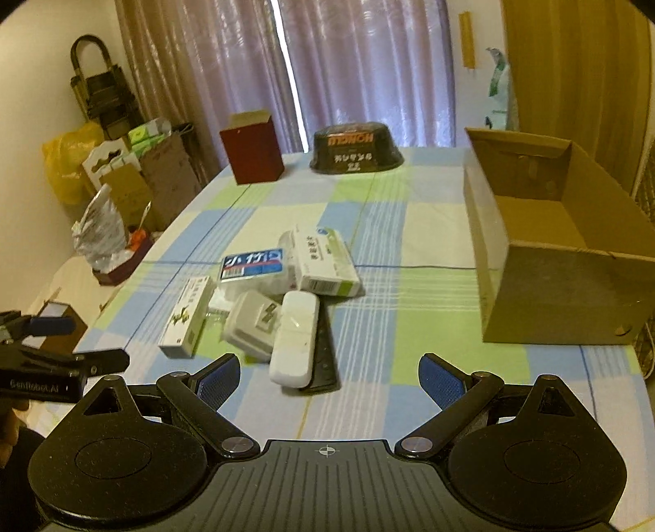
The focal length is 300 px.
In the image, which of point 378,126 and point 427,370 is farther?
point 378,126

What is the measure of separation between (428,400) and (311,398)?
0.11m

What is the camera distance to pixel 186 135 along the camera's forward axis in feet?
5.17

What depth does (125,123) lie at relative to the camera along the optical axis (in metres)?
1.49

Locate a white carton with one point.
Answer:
(324,262)

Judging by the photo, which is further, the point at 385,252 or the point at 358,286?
the point at 385,252

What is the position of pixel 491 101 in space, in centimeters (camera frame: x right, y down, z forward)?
(32.9, -36.5, 46.7)

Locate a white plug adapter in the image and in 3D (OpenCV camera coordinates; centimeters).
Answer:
[252, 323], at (-7.5, 4.1, 30.5)

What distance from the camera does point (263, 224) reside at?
21.05 inches

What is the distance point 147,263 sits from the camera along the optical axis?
51.9 centimetres

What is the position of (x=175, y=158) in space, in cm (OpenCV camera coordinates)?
(-72.2, -60.0, 125.5)

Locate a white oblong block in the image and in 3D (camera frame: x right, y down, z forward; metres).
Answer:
(295, 338), at (-0.031, 0.053, 0.298)

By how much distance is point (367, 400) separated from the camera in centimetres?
27.1

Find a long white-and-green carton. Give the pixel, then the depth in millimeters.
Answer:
(186, 323), 347 millimeters

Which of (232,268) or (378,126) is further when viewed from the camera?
(378,126)

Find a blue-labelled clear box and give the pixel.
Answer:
(252, 264)

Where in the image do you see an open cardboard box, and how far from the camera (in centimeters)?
[565,262], 19.4 centimeters

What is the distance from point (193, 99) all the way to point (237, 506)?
1968mm

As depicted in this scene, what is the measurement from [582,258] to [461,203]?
0.33 m

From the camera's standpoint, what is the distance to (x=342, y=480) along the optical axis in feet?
0.15

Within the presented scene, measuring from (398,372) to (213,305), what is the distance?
21.9 cm

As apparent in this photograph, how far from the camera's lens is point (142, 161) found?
1.01 m

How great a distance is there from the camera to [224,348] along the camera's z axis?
0.34m
